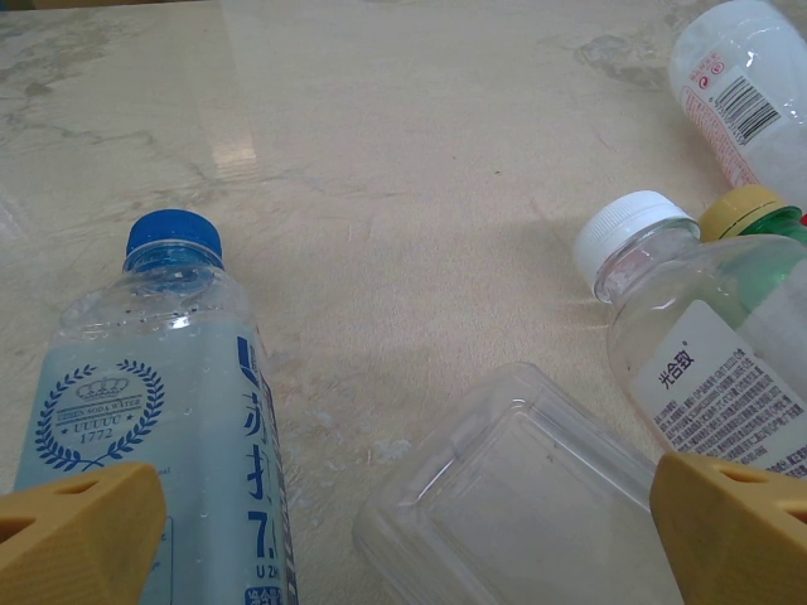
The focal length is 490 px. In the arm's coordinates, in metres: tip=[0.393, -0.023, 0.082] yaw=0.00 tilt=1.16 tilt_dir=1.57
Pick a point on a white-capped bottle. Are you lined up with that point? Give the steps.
White-capped bottle: at (705, 366)
Going straight down, the gripper lands at: (400, 561)
Gap right in the picture ≈ 0.084 m
Gap up in the picture ≈ 0.039 m
Picture right, in the arm's axes = (cos(yaw), sin(yaw)) = (cos(0.00), sin(0.00)) = (1.000, 0.000)
Picture up, in the arm's axes = (-sin(yaw), cos(yaw)) = (0.000, 1.000)
Move = gap right * picture right + gap up * picture up = 0.084 * (1.000, 0.000) + 0.039 * (0.000, 1.000) = (0.084, 0.039) m
New position = tip + move = (0.393, -0.023) + (0.084, 0.039) = (0.477, 0.016) m
Length of the move = sqrt(0.084^2 + 0.039^2) = 0.093 m
Lined up (within 0.02 m)? 0.093 >= 0.02, so no
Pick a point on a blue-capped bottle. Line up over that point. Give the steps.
Blue-capped bottle: at (164, 378)
Going straight down, the gripper lands at: (400, 561)
Gap right in the picture ≈ -0.058 m
Gap up in the picture ≈ 0.027 m
Picture right, in the arm's axes = (cos(yaw), sin(yaw)) = (cos(0.00), sin(0.00)) = (1.000, 0.000)
Picture up, in the arm's axes = (-sin(yaw), cos(yaw)) = (0.000, 1.000)
Move = gap right * picture right + gap up * picture up = -0.058 * (1.000, 0.000) + 0.027 * (0.000, 1.000) = (-0.058, 0.027) m
New position = tip + move = (0.393, -0.023) + (-0.058, 0.027) = (0.335, 0.004) m
Length of the move = sqrt((-0.058)^2 + 0.027^2) = 0.064 m
Lined up before the move (within 0.02 m)? 0.064 >= 0.02, so no
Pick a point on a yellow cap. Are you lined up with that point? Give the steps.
Yellow cap: at (750, 214)
Going straight down, the gripper lands at: (400, 561)
Gap right in the picture ≈ 0.128 m
Gap up in the picture ≈ 0.105 m
Picture right, in the arm's axes = (cos(yaw), sin(yaw)) = (cos(0.00), sin(0.00)) = (1.000, 0.000)
Picture up, in the arm's axes = (-sin(yaw), cos(yaw)) = (0.000, 1.000)
Move = gap right * picture right + gap up * picture up = 0.128 * (1.000, 0.000) + 0.105 * (0.000, 1.000) = (0.128, 0.105) m
New position = tip + move = (0.393, -0.023) + (0.128, 0.105) = (0.521, 0.082) m
Length of the move = sqrt(0.128^2 + 0.105^2) = 0.166 m
Lined up (within 0.02 m)? 0.166 >= 0.02, so no
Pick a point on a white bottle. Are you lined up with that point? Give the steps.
White bottle: at (745, 88)
Going straight down, the gripper lands at: (400, 561)
Gap right in the picture ≈ 0.165 m
Gap up in the picture ≈ 0.195 m
Picture right, in the arm's axes = (cos(yaw), sin(yaw)) = (cos(0.00), sin(0.00)) = (1.000, 0.000)
Picture up, in the arm's axes = (-sin(yaw), cos(yaw)) = (0.000, 1.000)
Move = gap right * picture right + gap up * picture up = 0.165 * (1.000, 0.000) + 0.195 * (0.000, 1.000) = (0.165, 0.195) m
New position = tip + move = (0.393, -0.023) + (0.165, 0.195) = (0.558, 0.172) m
Length of the move = sqrt(0.165^2 + 0.195^2) = 0.255 m
Lined up (within 0.02 m)? 0.255 >= 0.02, so no
